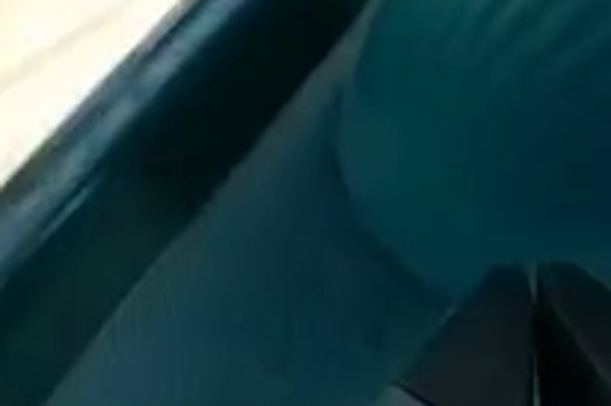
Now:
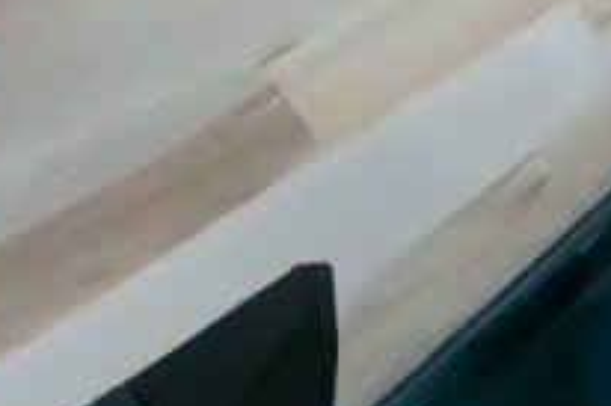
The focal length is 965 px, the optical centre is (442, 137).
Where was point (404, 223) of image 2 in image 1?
out of view
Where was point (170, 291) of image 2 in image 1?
out of view
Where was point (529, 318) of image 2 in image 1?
[198, 133]
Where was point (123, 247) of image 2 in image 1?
out of view
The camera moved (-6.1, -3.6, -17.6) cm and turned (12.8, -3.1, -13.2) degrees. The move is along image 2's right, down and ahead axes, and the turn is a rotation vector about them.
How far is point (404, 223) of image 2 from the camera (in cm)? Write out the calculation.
Match in image 1: out of view, so can't triangulate
Depth ≈ 33.4 cm
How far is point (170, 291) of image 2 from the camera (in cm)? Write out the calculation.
Match in image 1: out of view, so can't triangulate
Depth ≈ 28.4 cm
